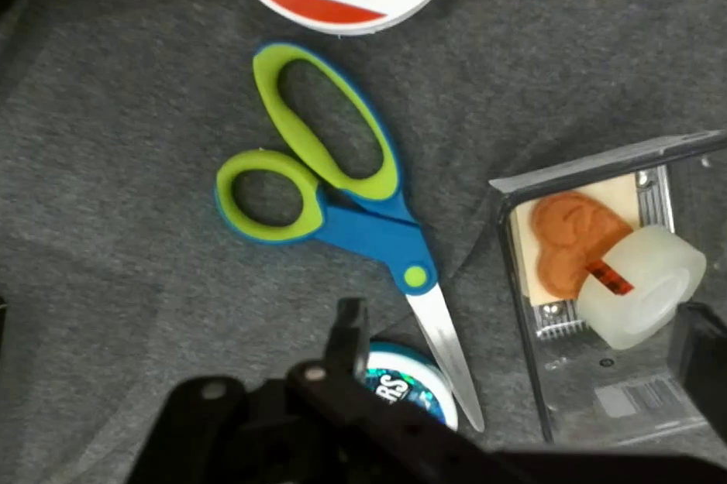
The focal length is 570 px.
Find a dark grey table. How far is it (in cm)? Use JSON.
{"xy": [132, 243], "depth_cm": 26.6}
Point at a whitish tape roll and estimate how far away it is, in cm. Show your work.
Position in the image: (645, 285)
Endpoints: (596, 334), (680, 239)
Span in the image = √((680 - 596)² + (334 - 239)²) = 127 px
Real span ≈ 5.3 cm
Depth = focal length × real span / span in the image = 570 × 5.3 / 127 = 23.8 cm
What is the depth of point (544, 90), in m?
0.25
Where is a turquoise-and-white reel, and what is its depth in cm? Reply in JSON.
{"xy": [411, 385], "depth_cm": 27.0}
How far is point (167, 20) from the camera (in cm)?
23.9
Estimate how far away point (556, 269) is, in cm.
24.7
